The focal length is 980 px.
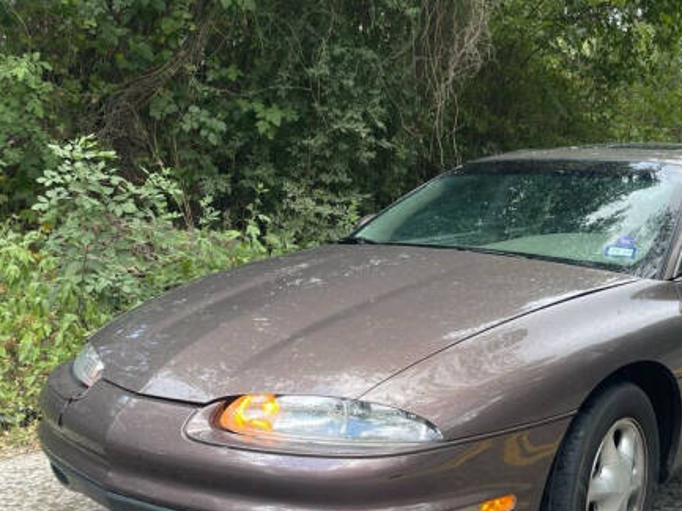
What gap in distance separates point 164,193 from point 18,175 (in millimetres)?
1181

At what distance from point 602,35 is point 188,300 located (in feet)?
24.2

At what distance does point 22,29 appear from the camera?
7544mm

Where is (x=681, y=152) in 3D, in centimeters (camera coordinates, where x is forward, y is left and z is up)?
(427, -152, 46)

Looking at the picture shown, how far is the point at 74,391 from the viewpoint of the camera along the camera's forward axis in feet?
10.6

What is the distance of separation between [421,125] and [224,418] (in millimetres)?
6684

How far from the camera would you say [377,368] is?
2.72m

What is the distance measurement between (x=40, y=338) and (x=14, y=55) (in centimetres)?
293

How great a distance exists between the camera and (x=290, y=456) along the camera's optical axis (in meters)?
2.56

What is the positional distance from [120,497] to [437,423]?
960mm

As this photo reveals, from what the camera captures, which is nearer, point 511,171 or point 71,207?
point 511,171

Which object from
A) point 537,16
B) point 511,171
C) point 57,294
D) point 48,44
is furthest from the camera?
point 537,16

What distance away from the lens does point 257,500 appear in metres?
2.58

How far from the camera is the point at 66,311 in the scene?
5872 millimetres

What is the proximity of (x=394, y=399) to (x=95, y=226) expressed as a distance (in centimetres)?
405

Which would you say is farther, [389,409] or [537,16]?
[537,16]

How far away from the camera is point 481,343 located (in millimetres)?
2838

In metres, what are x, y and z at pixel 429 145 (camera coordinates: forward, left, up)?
(9.48, -0.86, 1.06)

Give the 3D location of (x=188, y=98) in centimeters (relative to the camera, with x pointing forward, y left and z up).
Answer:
(803, 120, 124)

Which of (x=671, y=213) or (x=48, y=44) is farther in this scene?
(x=48, y=44)

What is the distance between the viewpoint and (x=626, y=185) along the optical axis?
3963 millimetres

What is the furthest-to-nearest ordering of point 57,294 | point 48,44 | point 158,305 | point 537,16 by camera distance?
point 537,16, point 48,44, point 57,294, point 158,305

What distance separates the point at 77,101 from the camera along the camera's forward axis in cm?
799
